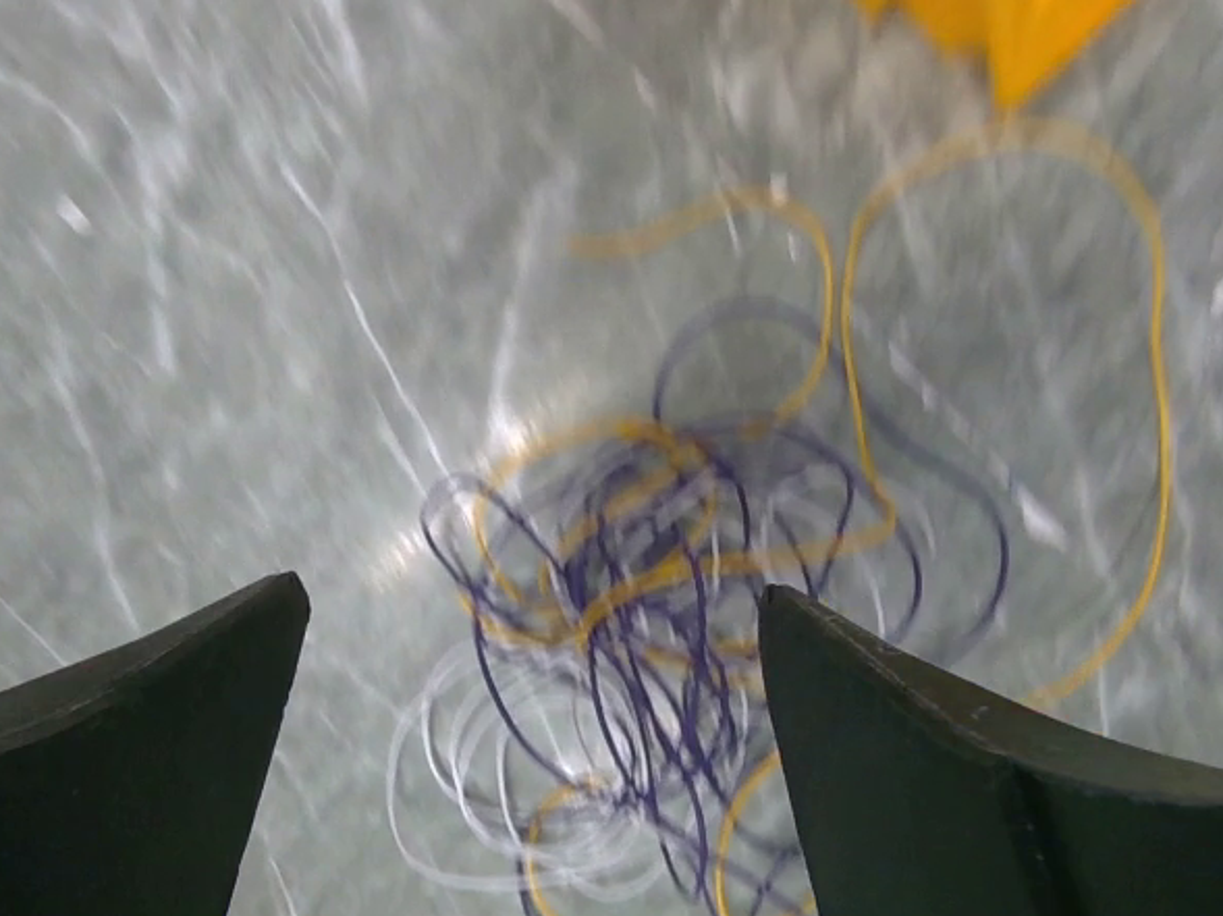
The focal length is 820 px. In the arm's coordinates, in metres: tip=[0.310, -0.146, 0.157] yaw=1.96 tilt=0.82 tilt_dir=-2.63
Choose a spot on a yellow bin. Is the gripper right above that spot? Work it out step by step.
Yellow bin: pixel (1020, 32)
Where the gripper would land: (602, 528)
Error right in the picture ≈ 0.114 m
Error up in the picture ≈ 0.138 m
Picture right, in the arm's axes = (cos(yaw), sin(yaw)) = (cos(1.96), sin(1.96)) = (-0.379, 0.925)
Picture up, in the arm's axes = (-sin(yaw), cos(yaw)) = (-0.925, -0.379)
Move = error right × picture right + error up × picture up = 0.114 × (-0.379, 0.925) + 0.138 × (-0.925, -0.379) = (-0.171, 0.053) m
Target = tip + move = (0.310, -0.146) + (-0.171, 0.053) = (0.139, -0.093) m
Distance to move = √((-0.171)² + 0.053²) = 0.179 m
Lined up (within 0.02 m)? 0.179 ≥ 0.02, so no
